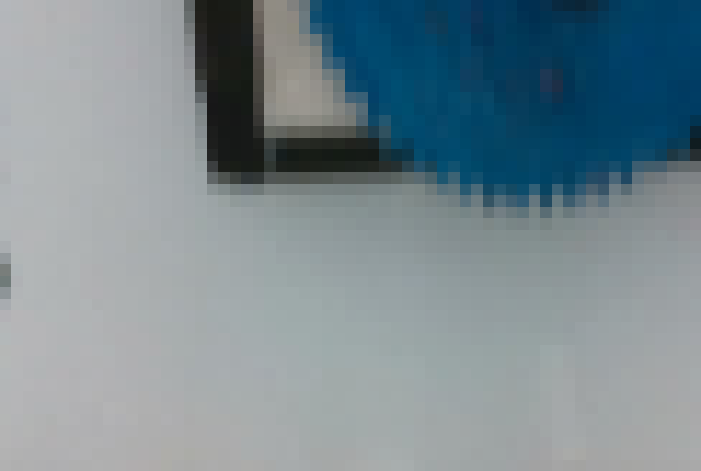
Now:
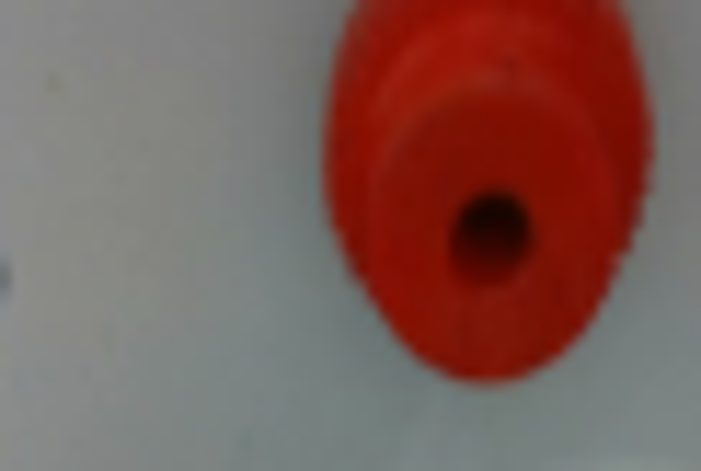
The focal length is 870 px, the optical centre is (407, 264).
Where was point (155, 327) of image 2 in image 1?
[347, 190]
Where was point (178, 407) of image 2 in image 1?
[363, 264]
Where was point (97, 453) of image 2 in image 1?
[283, 316]
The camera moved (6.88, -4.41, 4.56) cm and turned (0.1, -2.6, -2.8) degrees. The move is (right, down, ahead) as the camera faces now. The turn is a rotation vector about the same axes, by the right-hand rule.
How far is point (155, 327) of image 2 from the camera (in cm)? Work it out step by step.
In image 1: (347, 190)
Lens distortion: too large to triangulate
Depth ~ 25.2 cm
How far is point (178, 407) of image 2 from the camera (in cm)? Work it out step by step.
In image 1: (363, 264)
Lens distortion: too large to triangulate
Depth ~ 26.1 cm
